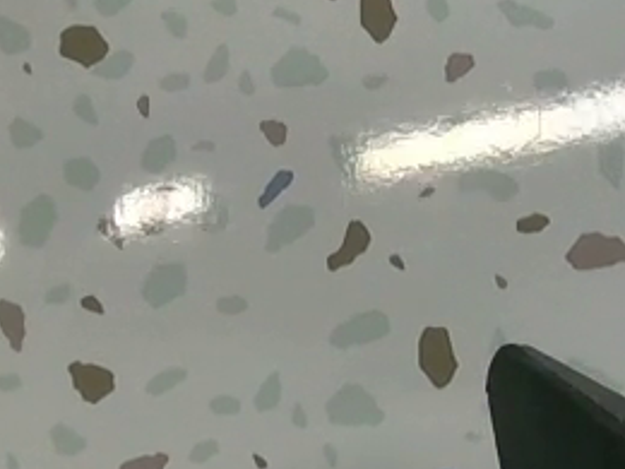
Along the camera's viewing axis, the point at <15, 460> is 0.355 m out.
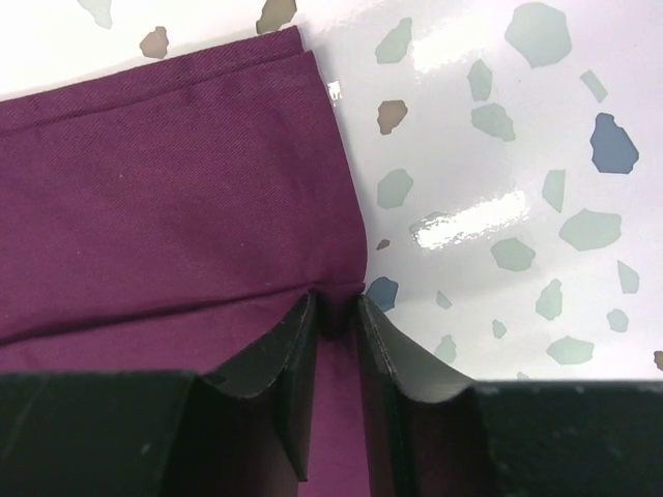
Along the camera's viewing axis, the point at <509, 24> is 0.115 m out.
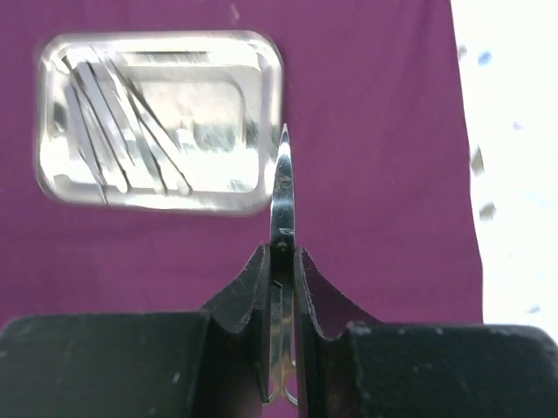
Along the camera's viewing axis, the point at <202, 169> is 0.330 m out.
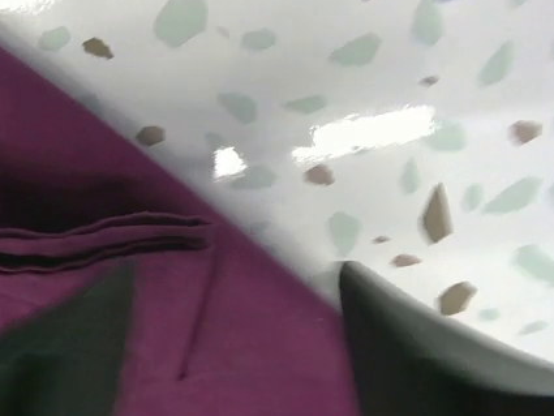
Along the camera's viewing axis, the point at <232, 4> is 0.168 m out.
